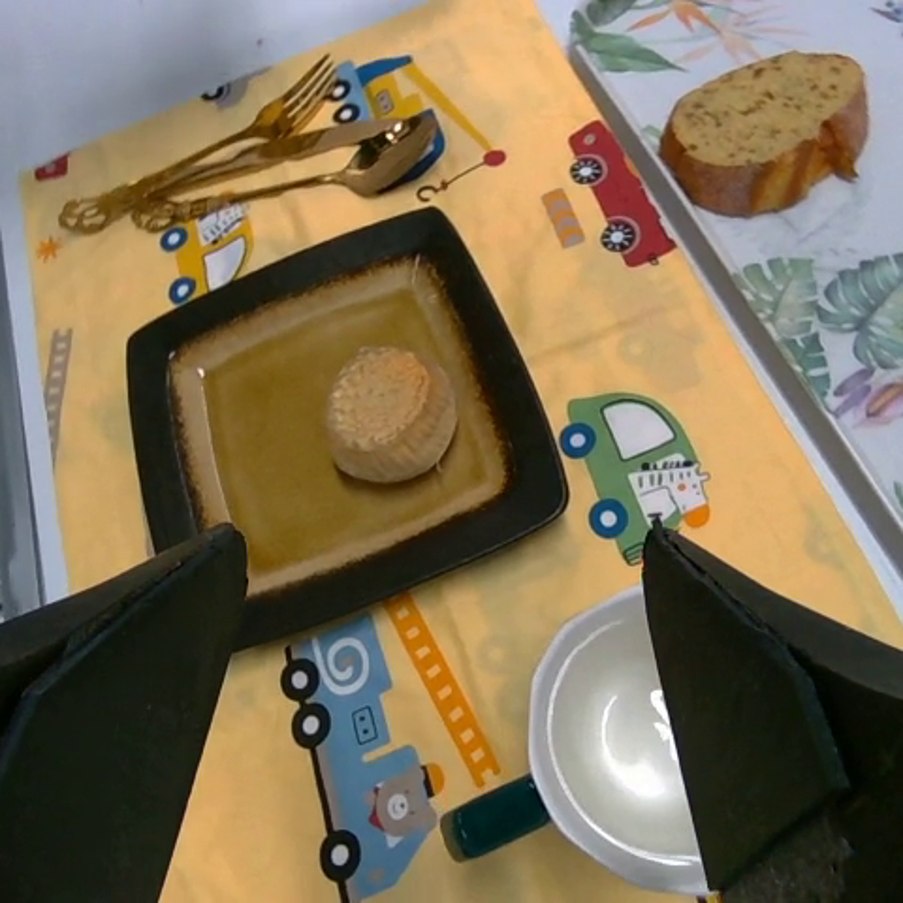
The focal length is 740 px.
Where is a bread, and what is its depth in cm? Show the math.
Pixel: (392, 411)
Opposite edges: (392, 347), (392, 484)
Size in pixels = 484 - 347 = 137 px
Real size ≈ 6.5 cm
Distance from the camera = focal length × real size / size in pixels = 740 × 6.5 / 137 = 35.1 cm
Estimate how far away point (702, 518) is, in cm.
34.0
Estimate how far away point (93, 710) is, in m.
0.088
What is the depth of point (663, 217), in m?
0.403
